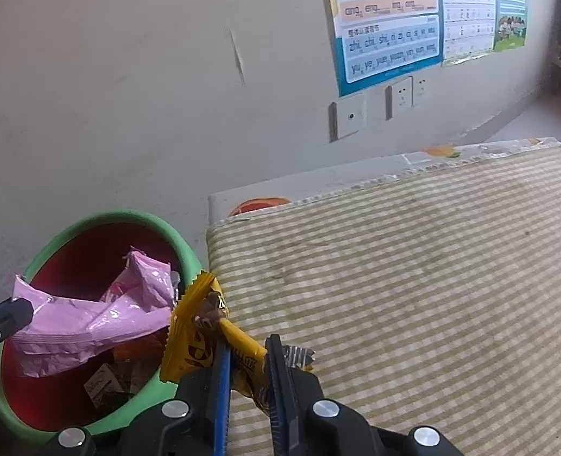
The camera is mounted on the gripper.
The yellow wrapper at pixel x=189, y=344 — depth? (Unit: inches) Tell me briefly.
The range from the camera to the yellow wrapper at pixel x=189, y=344 is 4.8 inches.
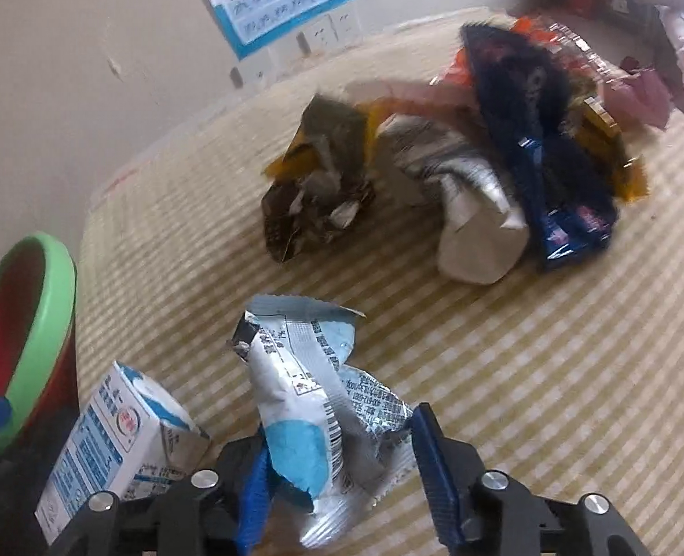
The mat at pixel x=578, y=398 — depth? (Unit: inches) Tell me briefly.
The range from the camera to the mat at pixel x=578, y=398 is 4.5 inches.
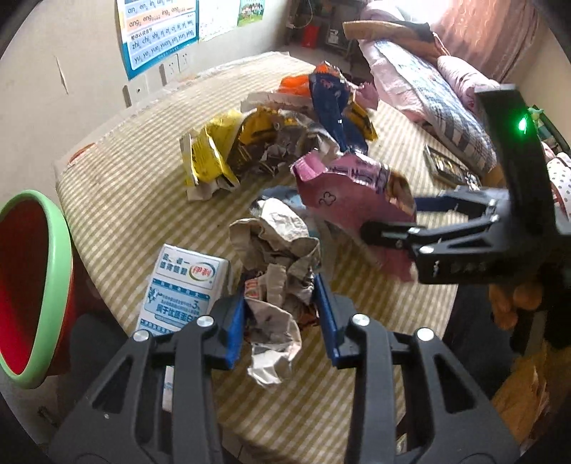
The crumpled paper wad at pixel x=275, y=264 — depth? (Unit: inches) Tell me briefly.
The range from the camera to the crumpled paper wad at pixel x=275, y=264 is 4.0 inches.
